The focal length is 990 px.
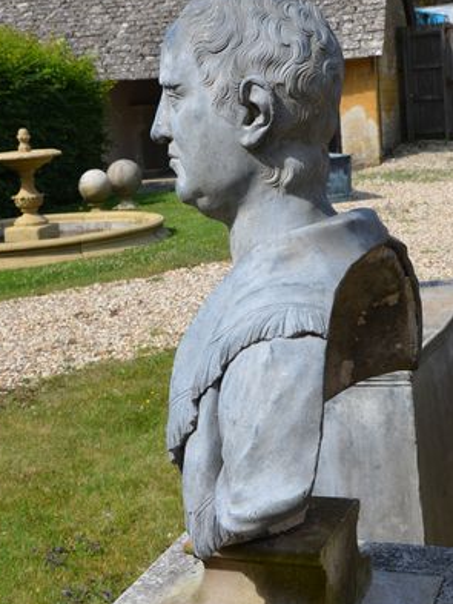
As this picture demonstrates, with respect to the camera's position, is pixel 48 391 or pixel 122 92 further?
pixel 122 92

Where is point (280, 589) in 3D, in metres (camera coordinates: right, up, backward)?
(0.10, -0.53, -1.83)

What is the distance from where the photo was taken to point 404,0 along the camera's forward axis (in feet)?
77.7

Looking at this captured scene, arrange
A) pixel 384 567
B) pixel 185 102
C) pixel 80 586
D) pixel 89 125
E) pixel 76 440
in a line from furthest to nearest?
1. pixel 89 125
2. pixel 76 440
3. pixel 80 586
4. pixel 384 567
5. pixel 185 102

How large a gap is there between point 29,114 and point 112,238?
5547mm

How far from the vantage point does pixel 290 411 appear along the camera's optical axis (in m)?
1.65

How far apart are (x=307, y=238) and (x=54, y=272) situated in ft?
33.8

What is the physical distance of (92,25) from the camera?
22.6m

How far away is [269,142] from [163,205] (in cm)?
1615

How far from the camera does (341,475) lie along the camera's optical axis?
379 centimetres

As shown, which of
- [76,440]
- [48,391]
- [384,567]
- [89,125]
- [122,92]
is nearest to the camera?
[384,567]

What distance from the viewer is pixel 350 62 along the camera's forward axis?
20.4 m

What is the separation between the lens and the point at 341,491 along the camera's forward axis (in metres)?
3.79

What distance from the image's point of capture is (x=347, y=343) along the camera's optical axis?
2006 mm

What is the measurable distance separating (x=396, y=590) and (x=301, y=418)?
0.68m

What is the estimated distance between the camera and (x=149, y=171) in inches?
929

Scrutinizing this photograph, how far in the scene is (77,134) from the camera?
18914mm

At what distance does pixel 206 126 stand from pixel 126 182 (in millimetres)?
15873

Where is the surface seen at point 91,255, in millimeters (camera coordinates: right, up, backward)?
(-1754, 599, -12905)

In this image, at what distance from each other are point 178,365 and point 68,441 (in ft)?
14.2

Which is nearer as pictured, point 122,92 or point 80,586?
point 80,586

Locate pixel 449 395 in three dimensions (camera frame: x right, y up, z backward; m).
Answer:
(0.95, -0.40, -4.23)
